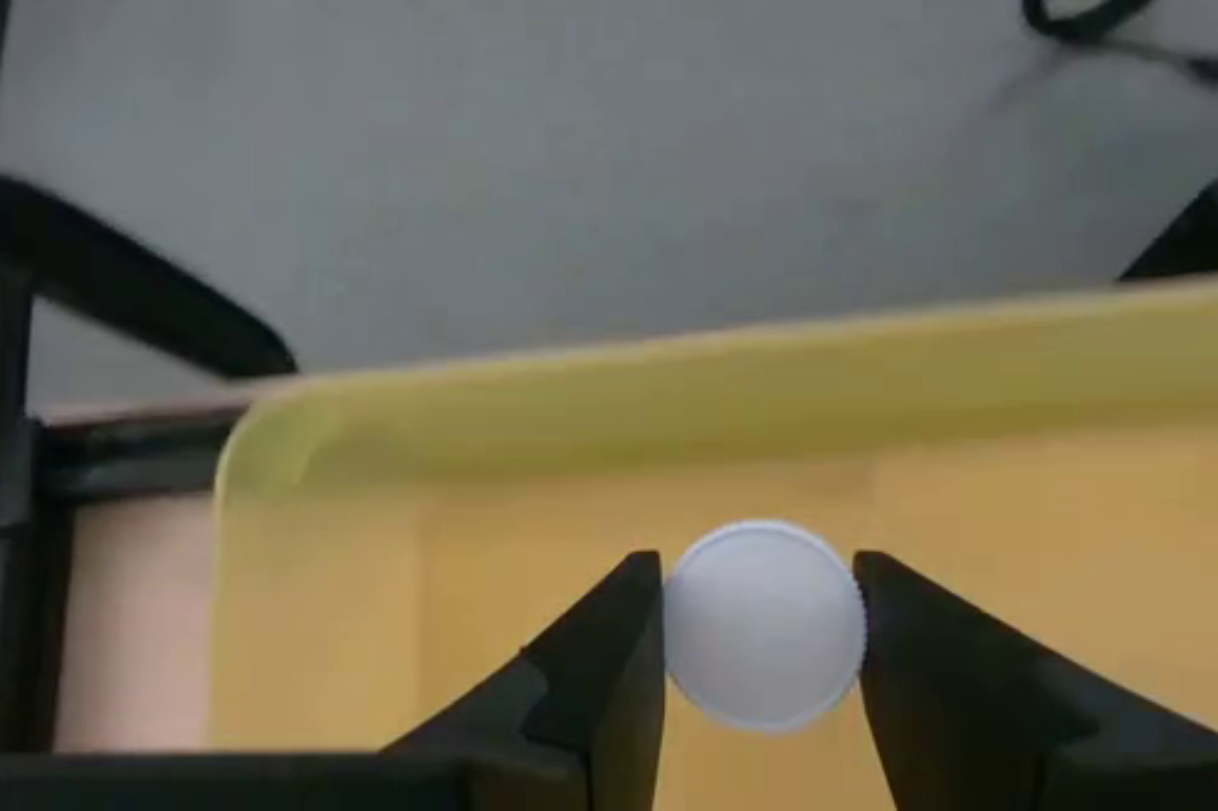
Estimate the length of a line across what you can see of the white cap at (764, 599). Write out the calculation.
True size ≈ 2.5 cm
Endpoints: (764, 520), (764, 730)
Size in the image = 730 - 520 = 210 px
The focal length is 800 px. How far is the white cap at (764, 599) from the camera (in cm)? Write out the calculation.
Depth = focal length · true size / size in the image = 800 · 2.5 / 210 = 9.5 cm
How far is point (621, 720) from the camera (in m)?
0.072
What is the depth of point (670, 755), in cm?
19.0
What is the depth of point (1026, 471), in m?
0.194
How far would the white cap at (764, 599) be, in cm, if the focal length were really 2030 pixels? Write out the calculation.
Depth = focal length · true size / size in the image = 2030 · 2.5 / 210 = 24.2 cm
